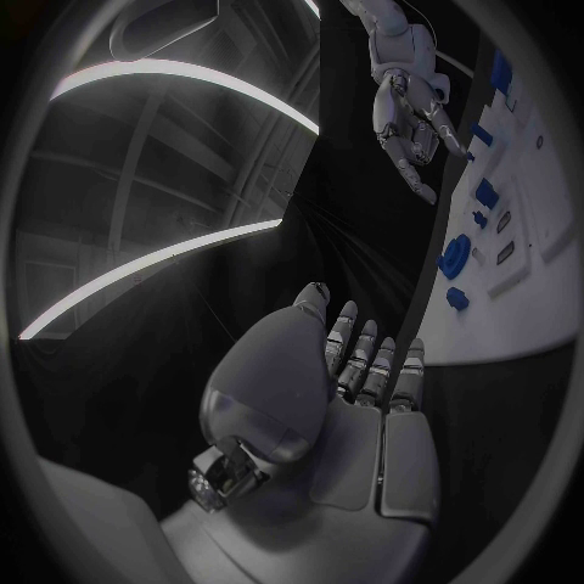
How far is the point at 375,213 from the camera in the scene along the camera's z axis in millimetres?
1194

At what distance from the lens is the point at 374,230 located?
3.951 feet
